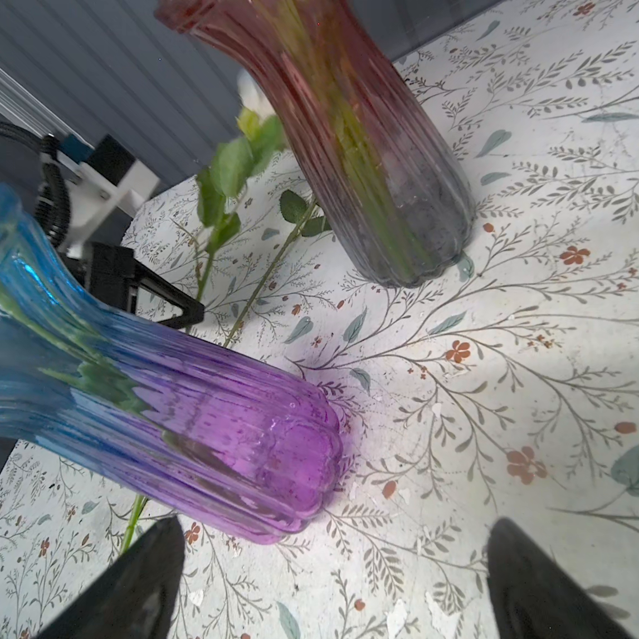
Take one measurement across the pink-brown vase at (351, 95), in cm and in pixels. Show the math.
Physical size ≈ 6.9 cm
Edge pixels: (290, 144), (390, 64)
Apparent size = √((390 − 290)² + (144 − 64)²) = 128 px
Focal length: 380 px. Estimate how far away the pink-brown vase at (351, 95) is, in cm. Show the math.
Distance from the camera = focal length × physical size ÷ apparent size = 380 × 6.9 ÷ 128 = 20.5 cm
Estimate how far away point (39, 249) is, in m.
0.136
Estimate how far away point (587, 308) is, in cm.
21.7
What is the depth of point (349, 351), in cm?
30.3
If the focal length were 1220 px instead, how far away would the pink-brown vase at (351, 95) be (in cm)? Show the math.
Distance from the camera = focal length × physical size ÷ apparent size = 1220 × 6.9 ÷ 128 = 65.8 cm
